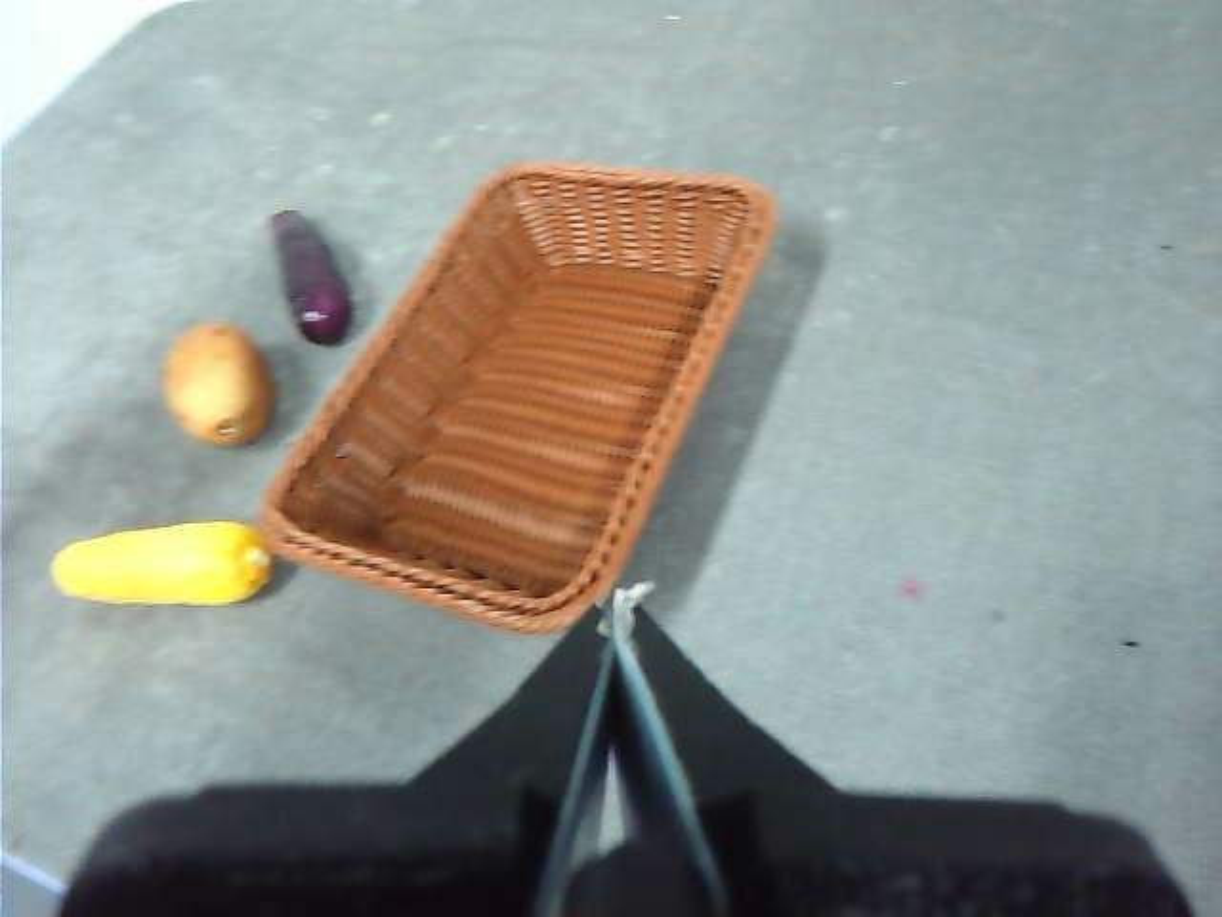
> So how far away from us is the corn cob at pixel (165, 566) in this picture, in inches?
17.4 in
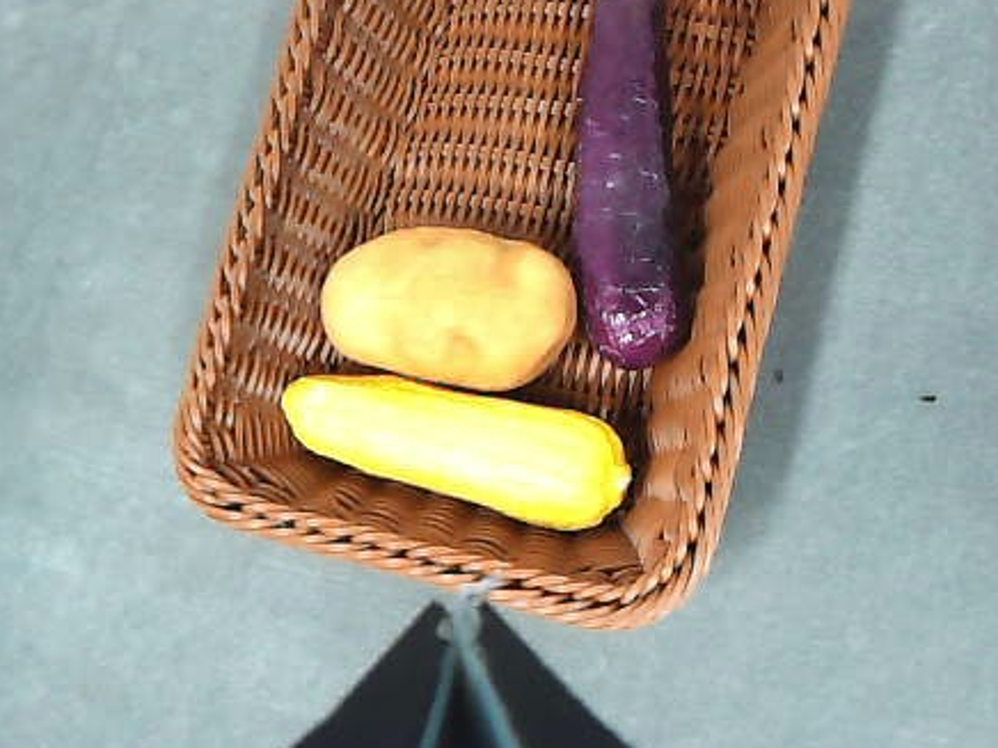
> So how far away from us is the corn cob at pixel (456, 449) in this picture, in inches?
14.1 in
